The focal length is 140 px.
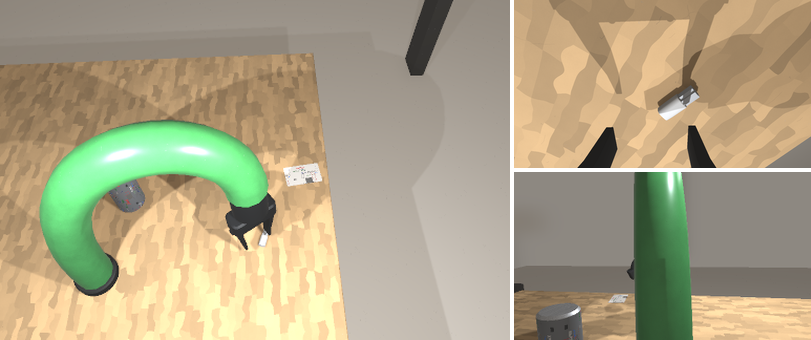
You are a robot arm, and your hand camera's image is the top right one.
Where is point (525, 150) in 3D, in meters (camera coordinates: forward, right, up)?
(0.163, -0.162, -0.078)

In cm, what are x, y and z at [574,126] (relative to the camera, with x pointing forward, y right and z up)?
(14.8, -9.5, -4.6)

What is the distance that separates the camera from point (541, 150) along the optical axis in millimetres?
163

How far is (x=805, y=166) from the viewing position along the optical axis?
128.1 centimetres

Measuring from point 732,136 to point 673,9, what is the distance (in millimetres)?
146

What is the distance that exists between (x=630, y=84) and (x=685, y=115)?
6.5cm

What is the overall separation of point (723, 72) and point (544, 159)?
0.229 meters

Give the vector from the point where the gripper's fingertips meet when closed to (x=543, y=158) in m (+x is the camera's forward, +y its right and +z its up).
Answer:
(0.069, -0.137, -0.052)

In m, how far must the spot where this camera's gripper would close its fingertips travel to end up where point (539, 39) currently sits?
0.117

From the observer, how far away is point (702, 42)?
112 mm

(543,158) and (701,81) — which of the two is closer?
(701,81)

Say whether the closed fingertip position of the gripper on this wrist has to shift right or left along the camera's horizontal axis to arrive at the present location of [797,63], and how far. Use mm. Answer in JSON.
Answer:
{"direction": "right", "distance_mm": 125}

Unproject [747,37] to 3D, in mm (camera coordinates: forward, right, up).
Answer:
(111, 68, 37)

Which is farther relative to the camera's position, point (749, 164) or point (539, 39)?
point (749, 164)

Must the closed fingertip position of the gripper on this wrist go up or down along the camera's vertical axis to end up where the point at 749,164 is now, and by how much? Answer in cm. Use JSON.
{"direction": "down", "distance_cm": 6.4}

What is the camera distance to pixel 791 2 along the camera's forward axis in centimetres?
10.1

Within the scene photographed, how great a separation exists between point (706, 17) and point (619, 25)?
0.219 feet

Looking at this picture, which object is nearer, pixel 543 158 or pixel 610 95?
pixel 610 95

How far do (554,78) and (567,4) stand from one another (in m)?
0.064

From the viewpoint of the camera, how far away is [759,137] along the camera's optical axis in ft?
0.517

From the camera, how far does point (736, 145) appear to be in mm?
162

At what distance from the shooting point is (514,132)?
15.1 centimetres

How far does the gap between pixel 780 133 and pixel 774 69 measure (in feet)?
0.274

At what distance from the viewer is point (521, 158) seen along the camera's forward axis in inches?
6.67

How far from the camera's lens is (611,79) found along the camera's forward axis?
12.6 centimetres
